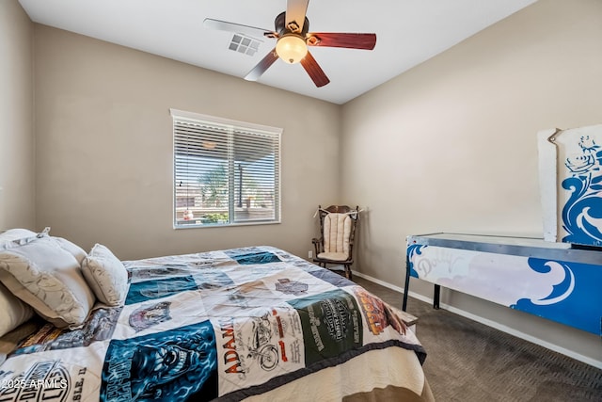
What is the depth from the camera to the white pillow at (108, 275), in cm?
129.6
